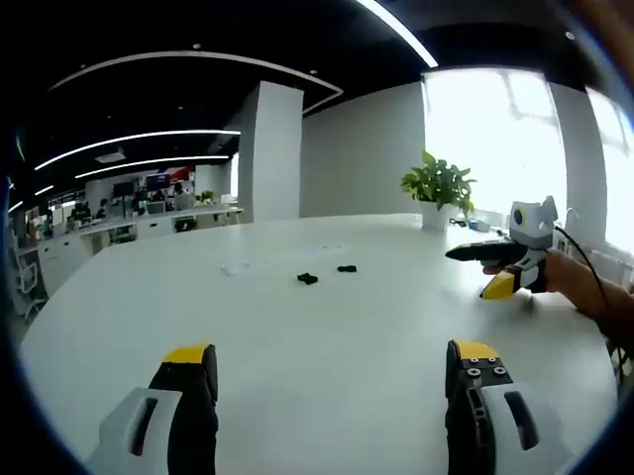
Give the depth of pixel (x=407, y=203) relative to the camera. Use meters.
Its depth is about 2.404 m.

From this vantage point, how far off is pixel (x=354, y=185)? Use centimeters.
About 292.4 cm.

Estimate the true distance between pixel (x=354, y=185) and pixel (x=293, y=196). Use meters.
0.882 m or so.

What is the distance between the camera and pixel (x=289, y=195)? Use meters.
Depth: 2.723 m.

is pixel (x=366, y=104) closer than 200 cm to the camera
no

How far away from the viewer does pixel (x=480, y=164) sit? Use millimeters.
It's about 1689 mm away.

